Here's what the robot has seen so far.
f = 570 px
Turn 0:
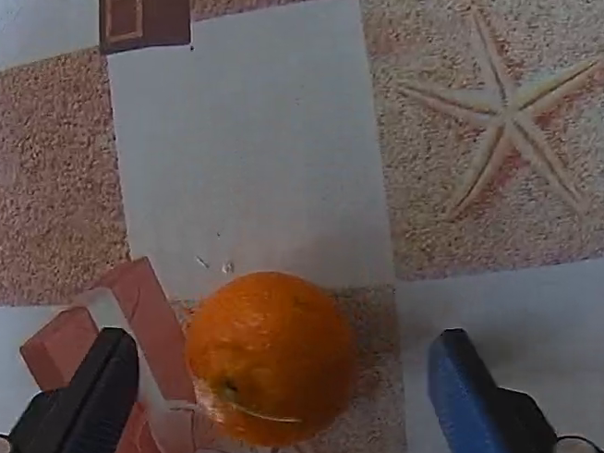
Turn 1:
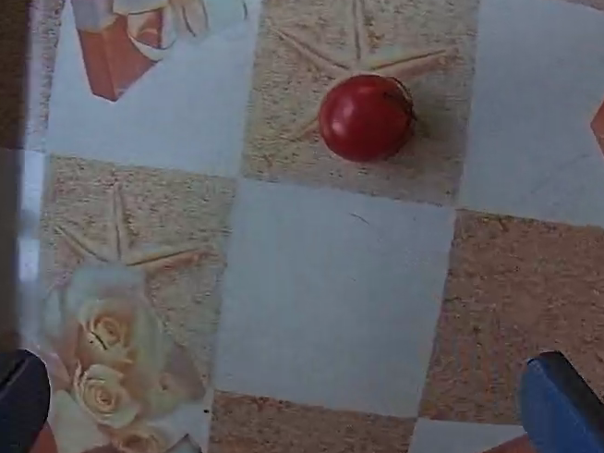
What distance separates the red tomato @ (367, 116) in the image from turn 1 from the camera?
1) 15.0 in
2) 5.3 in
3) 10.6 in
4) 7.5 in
2)
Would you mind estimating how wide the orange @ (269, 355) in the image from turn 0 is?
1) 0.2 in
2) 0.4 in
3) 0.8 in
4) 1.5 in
4)
